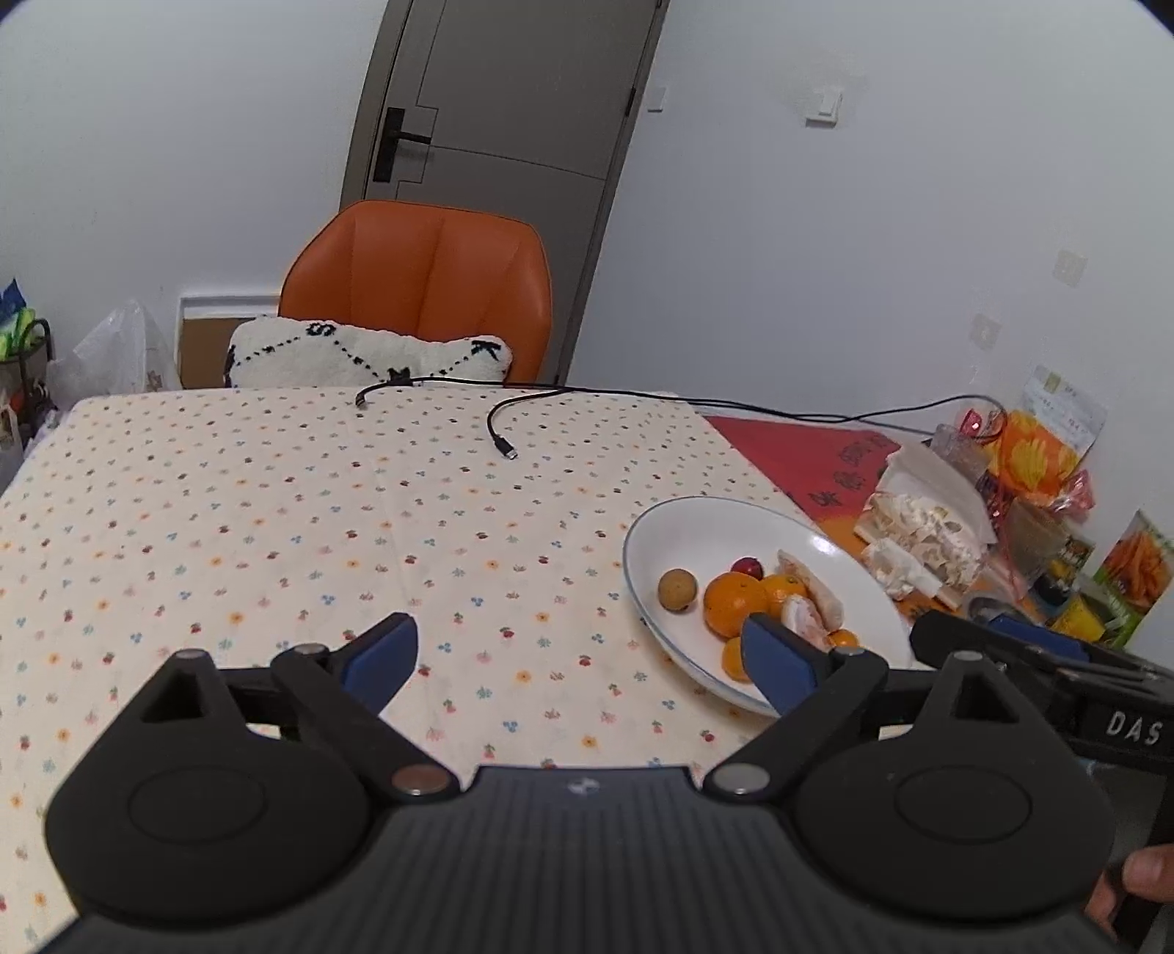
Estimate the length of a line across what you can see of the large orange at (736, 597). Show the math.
True size: about 4.0 cm
Edges: (706, 624), (756, 580)
Size in pixels = sqrt((756 - 706)^2 + (624 - 580)^2) = 67 px
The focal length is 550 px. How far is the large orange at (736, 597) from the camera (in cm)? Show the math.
Distance = focal length * true size / size in pixels = 550 * 4.0 / 67 = 32.8 cm
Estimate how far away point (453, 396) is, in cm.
54.3
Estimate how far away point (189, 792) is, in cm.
4.6
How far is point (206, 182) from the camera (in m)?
1.094
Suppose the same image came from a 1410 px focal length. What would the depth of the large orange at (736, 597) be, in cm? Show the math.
Distance = focal length * true size / size in pixels = 1410 * 4.0 / 67 = 84.2 cm
